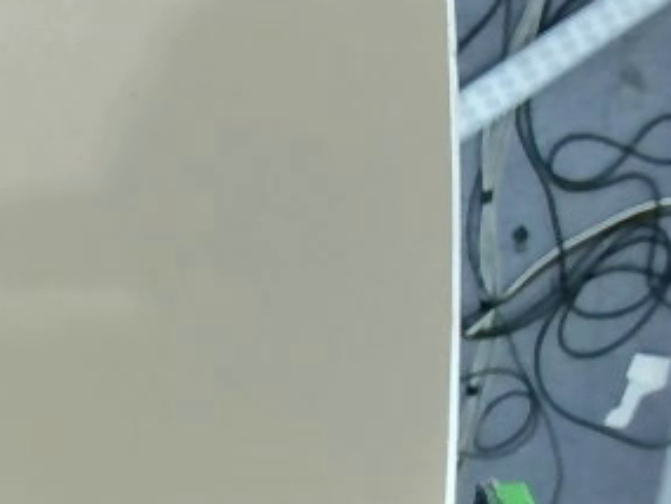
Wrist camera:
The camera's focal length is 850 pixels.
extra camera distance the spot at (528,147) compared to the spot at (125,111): 1.01 metres.
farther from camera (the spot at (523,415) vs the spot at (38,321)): The spot at (523,415).
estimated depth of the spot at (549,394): 1.41 metres.
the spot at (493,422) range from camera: 1.40 metres.
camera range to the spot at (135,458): 0.29 metres.
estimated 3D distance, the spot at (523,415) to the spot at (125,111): 1.27 metres.
